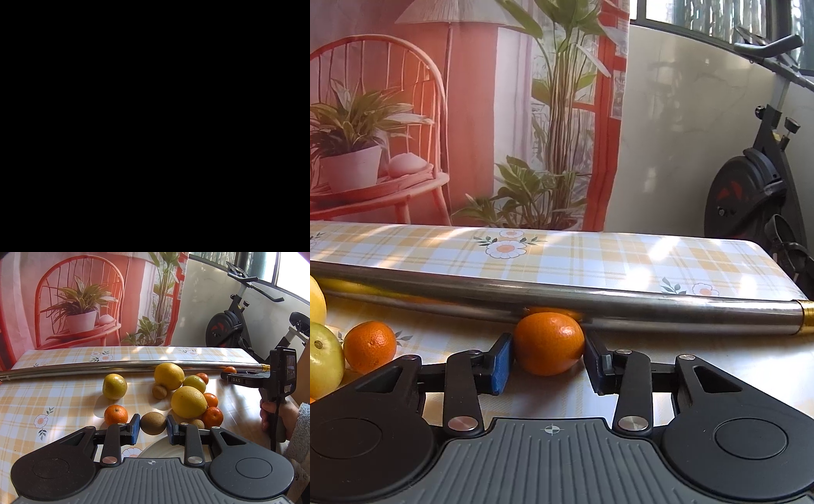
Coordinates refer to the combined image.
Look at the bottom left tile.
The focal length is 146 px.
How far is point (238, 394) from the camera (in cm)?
32.1
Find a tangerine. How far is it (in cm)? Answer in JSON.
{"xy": [229, 369], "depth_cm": 34.0}
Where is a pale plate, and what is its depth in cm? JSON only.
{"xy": [160, 448], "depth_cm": 18.4}
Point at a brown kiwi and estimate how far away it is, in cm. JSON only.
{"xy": [153, 422], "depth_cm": 13.6}
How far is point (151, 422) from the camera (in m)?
0.136
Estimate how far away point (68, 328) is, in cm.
49.3
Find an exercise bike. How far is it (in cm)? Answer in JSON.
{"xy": [232, 325], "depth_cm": 101.2}
